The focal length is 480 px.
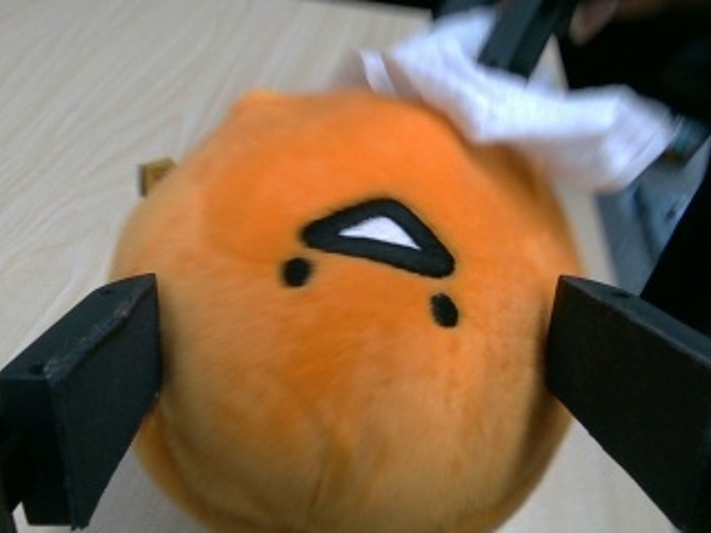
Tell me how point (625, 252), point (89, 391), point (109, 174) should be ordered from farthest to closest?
point (625, 252), point (109, 174), point (89, 391)

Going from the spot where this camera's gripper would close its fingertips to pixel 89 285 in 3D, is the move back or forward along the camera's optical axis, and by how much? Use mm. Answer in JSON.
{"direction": "forward", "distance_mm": 75}

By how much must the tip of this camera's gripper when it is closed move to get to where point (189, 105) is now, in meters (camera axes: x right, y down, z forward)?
(-0.100, -0.105, 0.171)

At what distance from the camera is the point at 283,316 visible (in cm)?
8.2

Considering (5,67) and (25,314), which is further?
(5,67)

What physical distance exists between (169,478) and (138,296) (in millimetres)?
35

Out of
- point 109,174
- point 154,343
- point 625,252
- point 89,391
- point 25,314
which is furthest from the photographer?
point 625,252

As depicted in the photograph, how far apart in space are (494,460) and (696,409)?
0.032 meters

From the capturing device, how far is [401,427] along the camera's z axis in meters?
0.077

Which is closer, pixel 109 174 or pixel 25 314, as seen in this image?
pixel 25 314

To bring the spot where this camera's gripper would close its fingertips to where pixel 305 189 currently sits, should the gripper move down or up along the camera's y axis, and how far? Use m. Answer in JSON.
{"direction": "up", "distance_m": 0.022}

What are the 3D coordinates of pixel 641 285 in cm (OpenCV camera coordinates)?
(68.6, 4.6, 122.8)

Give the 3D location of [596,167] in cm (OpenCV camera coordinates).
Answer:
(5.9, -2.4, 12.3)

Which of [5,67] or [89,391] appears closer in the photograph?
[89,391]

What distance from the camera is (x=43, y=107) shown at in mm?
267

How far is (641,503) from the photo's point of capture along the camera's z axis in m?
0.161

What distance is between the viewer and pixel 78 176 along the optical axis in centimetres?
23.1

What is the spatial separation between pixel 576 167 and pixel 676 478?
0.068 metres

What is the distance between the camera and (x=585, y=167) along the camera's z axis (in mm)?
115

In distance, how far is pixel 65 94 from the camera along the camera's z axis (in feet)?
0.913

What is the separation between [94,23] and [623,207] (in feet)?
4.722

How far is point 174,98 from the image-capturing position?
0.944 ft

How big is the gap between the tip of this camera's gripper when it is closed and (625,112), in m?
0.080

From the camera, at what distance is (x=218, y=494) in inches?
3.19

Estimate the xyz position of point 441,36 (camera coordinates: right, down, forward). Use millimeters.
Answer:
(23, -62, 132)

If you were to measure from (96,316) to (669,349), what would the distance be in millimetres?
81
